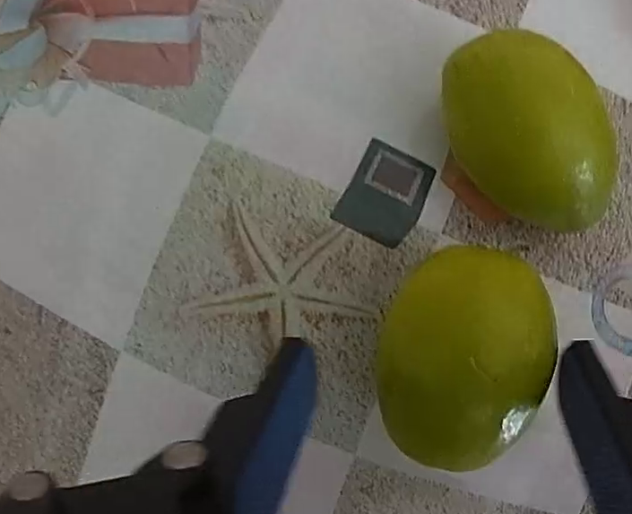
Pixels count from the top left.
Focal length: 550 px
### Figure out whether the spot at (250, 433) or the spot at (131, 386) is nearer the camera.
That's the spot at (250, 433).

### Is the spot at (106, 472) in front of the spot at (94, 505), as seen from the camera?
nope

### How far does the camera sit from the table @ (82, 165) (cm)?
Approximately 14.6 cm.

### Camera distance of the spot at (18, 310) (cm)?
That's 14.3 cm.

